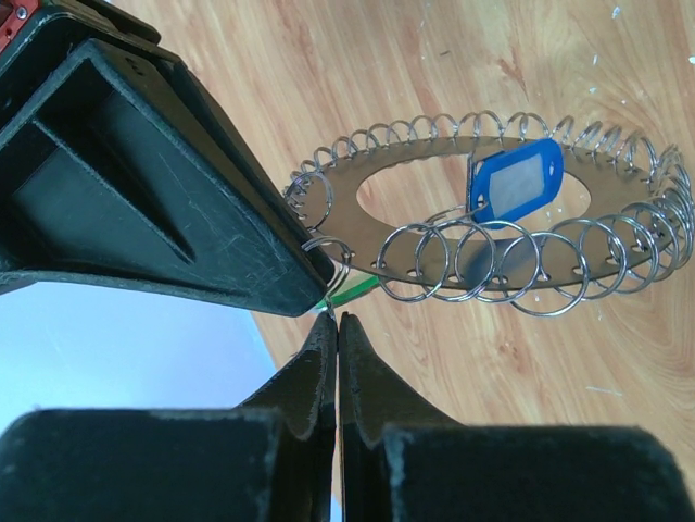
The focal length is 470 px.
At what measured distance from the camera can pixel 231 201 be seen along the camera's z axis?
0.118 metres

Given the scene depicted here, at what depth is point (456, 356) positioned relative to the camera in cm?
39.4

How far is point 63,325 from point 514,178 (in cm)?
59.8

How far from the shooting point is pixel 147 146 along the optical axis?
0.119 metres

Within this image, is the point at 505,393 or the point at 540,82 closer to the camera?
the point at 540,82

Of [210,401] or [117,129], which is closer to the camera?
[117,129]

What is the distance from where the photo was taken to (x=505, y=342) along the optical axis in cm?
34.8

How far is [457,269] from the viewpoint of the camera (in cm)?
13.6

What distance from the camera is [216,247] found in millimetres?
123

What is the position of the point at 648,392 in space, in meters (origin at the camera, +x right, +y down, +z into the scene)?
(0.181, 0.078, 0.279)

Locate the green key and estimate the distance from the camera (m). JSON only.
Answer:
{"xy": [356, 287], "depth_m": 0.139}

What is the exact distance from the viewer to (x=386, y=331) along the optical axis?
45.6 cm

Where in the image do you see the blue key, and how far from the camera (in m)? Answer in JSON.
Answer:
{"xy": [517, 179], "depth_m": 0.157}

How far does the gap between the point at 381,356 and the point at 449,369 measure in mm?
89

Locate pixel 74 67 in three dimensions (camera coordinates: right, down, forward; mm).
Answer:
(-60, -42, 102)

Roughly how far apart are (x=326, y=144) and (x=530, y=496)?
39.8cm

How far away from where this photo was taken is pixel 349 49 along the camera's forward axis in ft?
1.132

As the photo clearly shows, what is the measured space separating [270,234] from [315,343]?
3.0cm

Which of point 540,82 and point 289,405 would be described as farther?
point 540,82

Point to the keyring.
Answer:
[626, 223]
